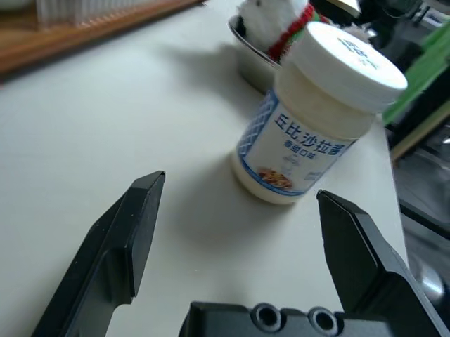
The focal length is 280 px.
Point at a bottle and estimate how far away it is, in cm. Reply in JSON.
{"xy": [335, 82], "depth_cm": 12.7}
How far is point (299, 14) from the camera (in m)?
0.236
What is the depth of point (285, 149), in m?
0.152
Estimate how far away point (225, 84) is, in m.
0.272
